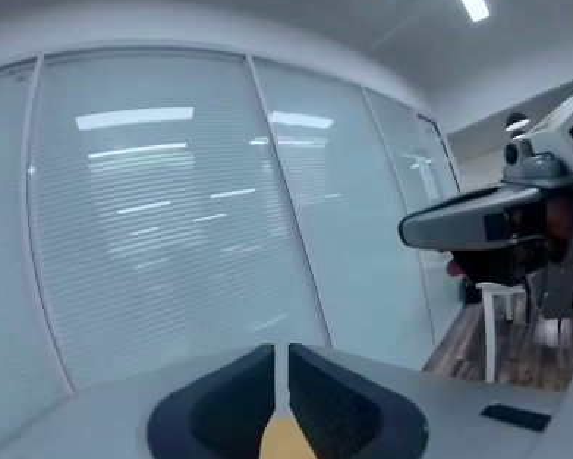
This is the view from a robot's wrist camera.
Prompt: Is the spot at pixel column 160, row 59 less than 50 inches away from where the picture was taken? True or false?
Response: True.

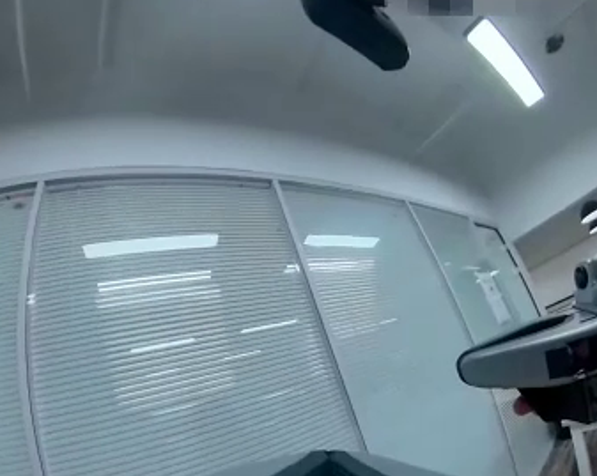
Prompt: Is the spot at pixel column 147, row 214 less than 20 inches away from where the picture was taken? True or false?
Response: False.

